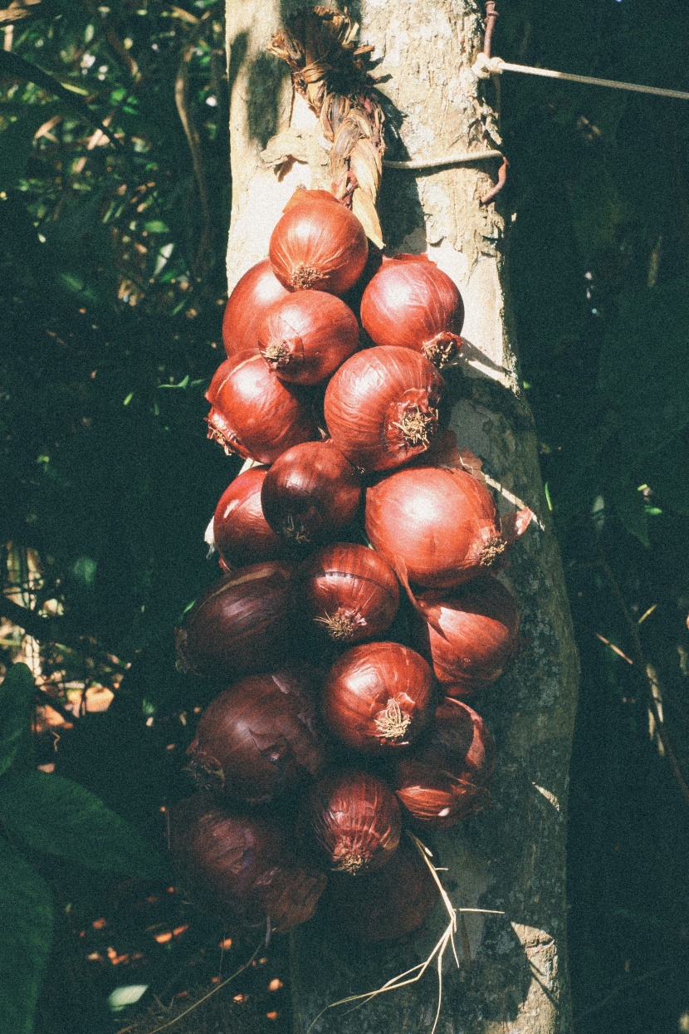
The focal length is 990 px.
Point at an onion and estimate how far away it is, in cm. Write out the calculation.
Pixel: (240, 865)
Edge pixels: (169, 814), (310, 917)
Apparent span = √((310 − 169)² + (917 − 814)²) = 175 px
Physical span ≈ 9.0 cm
Distance from the camera = focal length × physical span / apparent span = 990 × 9.0 / 175 = 50.9 cm
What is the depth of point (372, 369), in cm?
53.7
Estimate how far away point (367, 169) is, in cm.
57.8
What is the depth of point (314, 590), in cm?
51.6
